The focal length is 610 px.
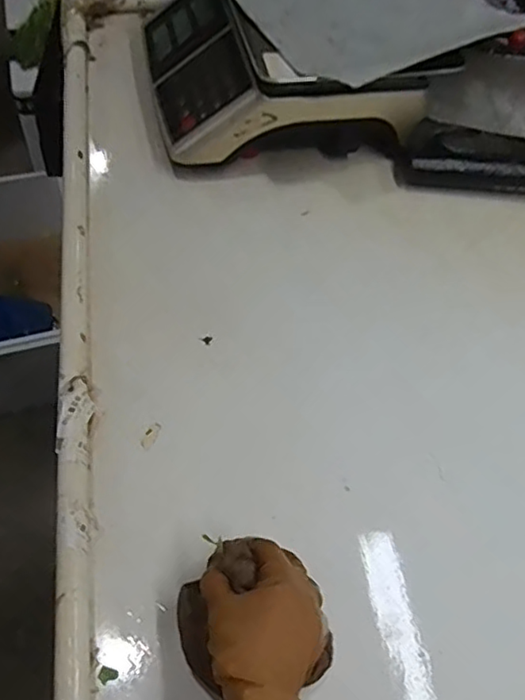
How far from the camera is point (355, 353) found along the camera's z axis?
2.440ft

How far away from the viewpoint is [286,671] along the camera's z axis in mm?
359

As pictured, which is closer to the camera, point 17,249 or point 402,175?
point 402,175

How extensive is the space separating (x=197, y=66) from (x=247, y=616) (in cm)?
64.3

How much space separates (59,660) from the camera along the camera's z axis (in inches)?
16.02

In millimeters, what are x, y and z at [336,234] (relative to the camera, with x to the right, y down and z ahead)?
(85, -130, 747)

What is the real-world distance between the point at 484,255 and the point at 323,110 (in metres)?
0.249

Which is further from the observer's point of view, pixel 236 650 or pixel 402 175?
pixel 402 175

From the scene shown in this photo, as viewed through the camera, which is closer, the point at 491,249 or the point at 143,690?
the point at 143,690

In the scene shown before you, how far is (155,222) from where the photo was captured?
707 millimetres

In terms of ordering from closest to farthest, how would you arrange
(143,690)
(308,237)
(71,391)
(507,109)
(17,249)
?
(143,690) → (71,391) → (308,237) → (507,109) → (17,249)

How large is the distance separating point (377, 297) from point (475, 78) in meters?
0.348

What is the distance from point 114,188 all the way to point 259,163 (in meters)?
0.183

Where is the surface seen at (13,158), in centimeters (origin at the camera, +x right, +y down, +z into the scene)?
(-84.0, -62.9, 212.6)

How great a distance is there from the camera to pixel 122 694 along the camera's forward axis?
419 millimetres

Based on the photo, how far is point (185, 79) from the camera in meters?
0.776

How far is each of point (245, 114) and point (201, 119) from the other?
0.178 ft

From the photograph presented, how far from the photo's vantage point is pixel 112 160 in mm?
751

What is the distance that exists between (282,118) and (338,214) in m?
0.123

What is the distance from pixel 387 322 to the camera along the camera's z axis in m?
0.745

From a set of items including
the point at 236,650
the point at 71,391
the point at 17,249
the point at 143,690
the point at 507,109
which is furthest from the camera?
the point at 17,249

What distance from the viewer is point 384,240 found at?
753 millimetres

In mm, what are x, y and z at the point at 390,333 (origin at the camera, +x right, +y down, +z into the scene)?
(151, -16, 745)
